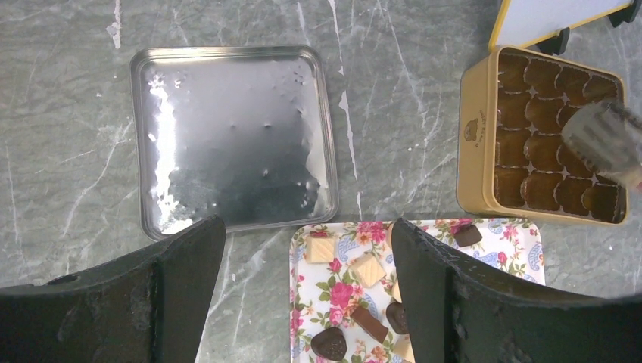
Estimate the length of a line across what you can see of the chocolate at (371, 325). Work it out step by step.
Actual span ≈ 4.2 cm
Opposite edges: (355, 310), (385, 338)
Span in the image = √((385 − 355)² + (338 − 310)²) = 41 px
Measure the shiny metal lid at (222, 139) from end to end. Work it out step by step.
Actual span ≈ 19.0 cm
Opposite edges: (137, 145), (331, 132)
Span in the image = √((331 − 137)² + (145 − 132)²) = 194 px
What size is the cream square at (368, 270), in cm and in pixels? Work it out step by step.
Actual span ≈ 2.9 cm
Opposite edges: (360, 257), (375, 282)
Span in the image = √((375 − 360)² + (282 − 257)²) = 29 px
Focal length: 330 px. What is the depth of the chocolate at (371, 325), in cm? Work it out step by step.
Depth = focal length × actual span ÷ span in the image = 330 × 4.2 ÷ 41 = 33.8 cm
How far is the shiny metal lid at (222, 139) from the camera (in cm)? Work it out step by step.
Depth = focal length × actual span ÷ span in the image = 330 × 19.0 ÷ 194 = 32.3 cm
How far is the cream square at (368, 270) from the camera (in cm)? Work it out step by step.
Depth = focal length × actual span ÷ span in the image = 330 × 2.9 ÷ 29 = 33.0 cm
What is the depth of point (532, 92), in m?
0.358
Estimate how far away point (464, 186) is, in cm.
37.0
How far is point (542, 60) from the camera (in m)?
0.364
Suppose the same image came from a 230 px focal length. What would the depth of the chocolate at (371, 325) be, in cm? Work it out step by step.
Depth = focal length × actual span ÷ span in the image = 230 × 4.2 ÷ 41 = 23.6 cm
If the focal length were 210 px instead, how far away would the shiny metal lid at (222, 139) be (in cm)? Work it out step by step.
Depth = focal length × actual span ÷ span in the image = 210 × 19.0 ÷ 194 = 20.6 cm
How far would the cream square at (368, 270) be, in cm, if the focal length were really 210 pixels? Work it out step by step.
Depth = focal length × actual span ÷ span in the image = 210 × 2.9 ÷ 29 = 21.0 cm
